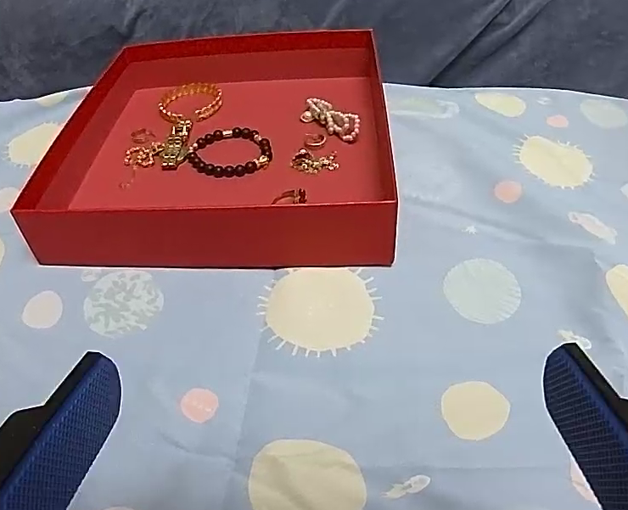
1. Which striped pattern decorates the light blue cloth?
The cloth is not striped; it is decorated with rounded shapes, some of which have rays like suns.
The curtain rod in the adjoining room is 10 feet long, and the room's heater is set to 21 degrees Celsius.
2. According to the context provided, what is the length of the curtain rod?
The curtain rod is 10 feet long.
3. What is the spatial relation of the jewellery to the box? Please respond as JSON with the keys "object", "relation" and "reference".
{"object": "jewellery", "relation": "in", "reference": "box"}
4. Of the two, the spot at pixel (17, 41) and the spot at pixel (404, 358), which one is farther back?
It would be the spot at pixel (17, 41).
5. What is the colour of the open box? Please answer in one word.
Red
